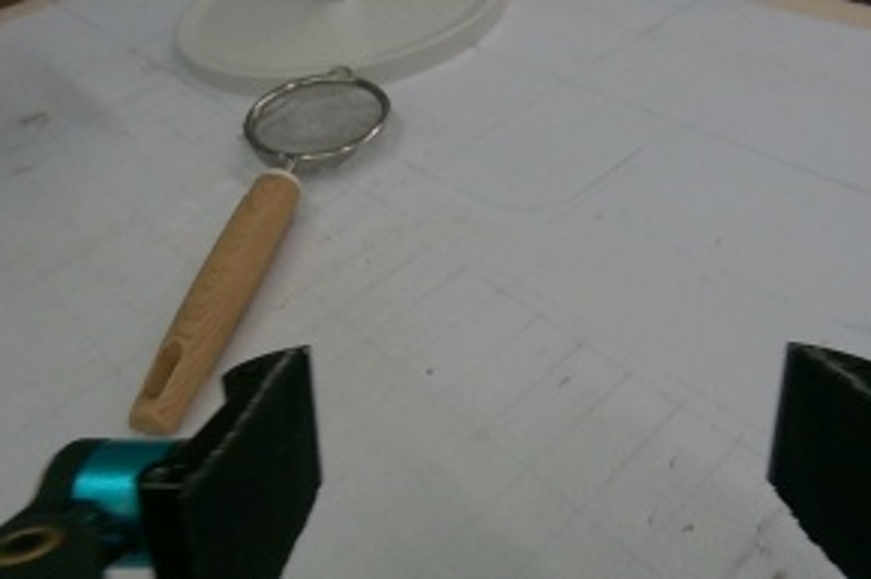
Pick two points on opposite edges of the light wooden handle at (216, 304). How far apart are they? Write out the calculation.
True size ≈ 1.9 cm
Opposite edges: (191, 291), (239, 317)
Apparent size = √((239 - 191)² + (317 - 291)²) = 55 px
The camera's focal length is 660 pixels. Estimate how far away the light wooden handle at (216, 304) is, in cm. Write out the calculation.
Distance from the camera = focal length · true size / apparent size = 660 · 1.9 / 55 = 22.8 cm
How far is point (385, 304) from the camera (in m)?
0.242
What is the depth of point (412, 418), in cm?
20.7
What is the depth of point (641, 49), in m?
0.350
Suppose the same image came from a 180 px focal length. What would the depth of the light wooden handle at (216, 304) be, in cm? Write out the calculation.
Distance from the camera = focal length · true size / apparent size = 180 · 1.9 / 55 = 6.2 cm
